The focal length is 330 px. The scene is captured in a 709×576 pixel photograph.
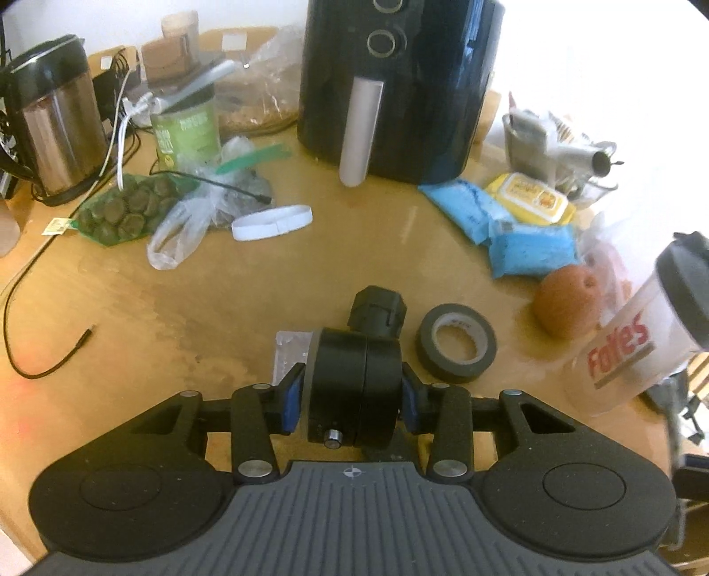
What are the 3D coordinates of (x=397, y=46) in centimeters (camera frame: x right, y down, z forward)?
(5.0, -26.9, 27.8)

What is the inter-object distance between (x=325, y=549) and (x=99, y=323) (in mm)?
327

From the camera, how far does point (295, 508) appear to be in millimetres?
51

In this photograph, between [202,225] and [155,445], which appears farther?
[202,225]

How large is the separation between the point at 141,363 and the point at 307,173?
31.6 cm

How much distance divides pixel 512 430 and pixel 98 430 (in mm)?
293

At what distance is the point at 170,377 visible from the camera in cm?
23.9

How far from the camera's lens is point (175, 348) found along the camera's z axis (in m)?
0.255

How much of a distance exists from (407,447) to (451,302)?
0.138 meters

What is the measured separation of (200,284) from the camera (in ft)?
0.979

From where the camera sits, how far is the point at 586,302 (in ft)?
0.853

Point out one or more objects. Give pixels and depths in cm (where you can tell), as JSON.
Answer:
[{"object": "clear plastic case", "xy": [290, 350]}, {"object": "brown round fruit", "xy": [565, 303], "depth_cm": 27.2}, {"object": "black air fryer", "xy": [395, 88], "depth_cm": 32.3}, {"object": "steel kettle", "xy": [53, 119]}, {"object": "smaller black ribbed cap", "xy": [377, 308], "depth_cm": 25.7}]

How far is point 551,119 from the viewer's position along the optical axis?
431mm

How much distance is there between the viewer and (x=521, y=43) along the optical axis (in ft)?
1.489

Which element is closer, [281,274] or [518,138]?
[281,274]

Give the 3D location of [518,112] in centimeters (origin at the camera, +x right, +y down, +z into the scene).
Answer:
(23.1, -25.4, 36.3)

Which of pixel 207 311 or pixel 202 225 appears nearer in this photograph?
pixel 207 311

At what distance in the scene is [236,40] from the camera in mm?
599
